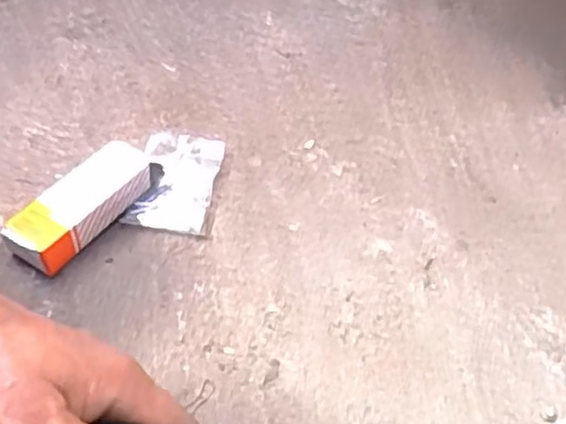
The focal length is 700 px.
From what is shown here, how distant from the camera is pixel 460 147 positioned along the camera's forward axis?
28.85 inches

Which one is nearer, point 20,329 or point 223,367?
point 20,329

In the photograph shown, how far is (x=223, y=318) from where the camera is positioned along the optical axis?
56.9cm

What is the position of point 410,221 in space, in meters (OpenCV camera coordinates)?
(0.121, 0.009, 0.655)

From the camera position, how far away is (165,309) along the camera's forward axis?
0.568 meters

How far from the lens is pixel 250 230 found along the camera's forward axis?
635 millimetres

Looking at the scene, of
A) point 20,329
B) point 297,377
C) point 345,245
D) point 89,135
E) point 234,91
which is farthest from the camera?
point 234,91

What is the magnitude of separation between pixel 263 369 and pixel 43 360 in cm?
28.8

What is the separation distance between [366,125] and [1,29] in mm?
460

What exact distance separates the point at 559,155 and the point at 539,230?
0.395 ft

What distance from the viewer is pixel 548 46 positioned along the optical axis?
885mm

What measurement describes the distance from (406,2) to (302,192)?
0.397 metres

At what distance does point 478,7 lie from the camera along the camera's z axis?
0.922m

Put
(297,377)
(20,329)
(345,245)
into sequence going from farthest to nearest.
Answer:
1. (345,245)
2. (297,377)
3. (20,329)

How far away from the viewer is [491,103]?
793mm

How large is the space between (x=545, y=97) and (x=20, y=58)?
60.7 centimetres

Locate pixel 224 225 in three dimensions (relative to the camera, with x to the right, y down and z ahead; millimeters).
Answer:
(-53, 12, 637)

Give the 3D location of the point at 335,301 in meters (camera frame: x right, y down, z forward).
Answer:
(0.045, 0.075, 0.586)

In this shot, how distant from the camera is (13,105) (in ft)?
2.416

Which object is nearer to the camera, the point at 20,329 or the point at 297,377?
the point at 20,329

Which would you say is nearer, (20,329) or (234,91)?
(20,329)

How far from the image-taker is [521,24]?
0.910m

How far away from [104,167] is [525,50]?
55.2 cm
